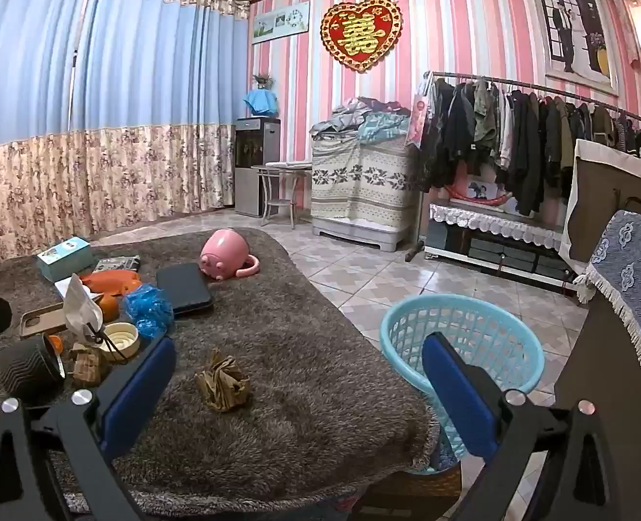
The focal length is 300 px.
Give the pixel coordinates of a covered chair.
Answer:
(636, 296)

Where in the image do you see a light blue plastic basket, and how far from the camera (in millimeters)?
(465, 345), 477 millimeters

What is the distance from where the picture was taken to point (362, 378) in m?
0.296

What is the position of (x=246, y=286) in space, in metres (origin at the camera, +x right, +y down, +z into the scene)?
(-0.115, 0.041, 0.459)

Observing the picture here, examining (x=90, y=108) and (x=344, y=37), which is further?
(x=344, y=37)

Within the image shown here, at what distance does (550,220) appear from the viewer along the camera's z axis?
1737 mm

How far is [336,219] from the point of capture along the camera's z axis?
2.285 meters

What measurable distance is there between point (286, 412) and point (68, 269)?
1.621 ft

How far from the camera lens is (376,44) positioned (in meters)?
2.093

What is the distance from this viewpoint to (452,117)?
1.607 metres

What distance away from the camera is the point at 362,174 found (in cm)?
207.6

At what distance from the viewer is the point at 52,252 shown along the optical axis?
40.9cm

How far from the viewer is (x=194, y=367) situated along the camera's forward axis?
0.948 feet

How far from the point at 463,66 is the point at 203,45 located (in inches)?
96.36

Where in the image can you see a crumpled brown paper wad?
(222,386)

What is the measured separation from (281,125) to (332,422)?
120.51 inches

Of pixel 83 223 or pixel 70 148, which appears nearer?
pixel 70 148

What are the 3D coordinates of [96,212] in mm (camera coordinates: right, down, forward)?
(-1875, -385, 1983)

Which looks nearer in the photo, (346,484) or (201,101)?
(346,484)

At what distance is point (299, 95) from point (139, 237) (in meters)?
2.019
